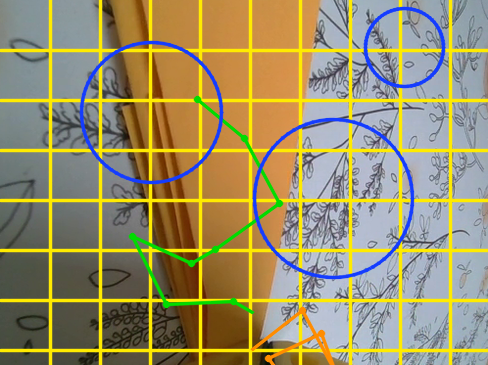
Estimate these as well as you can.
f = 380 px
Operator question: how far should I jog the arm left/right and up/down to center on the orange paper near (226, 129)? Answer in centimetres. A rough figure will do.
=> Left 1 cm; up 6 cm.
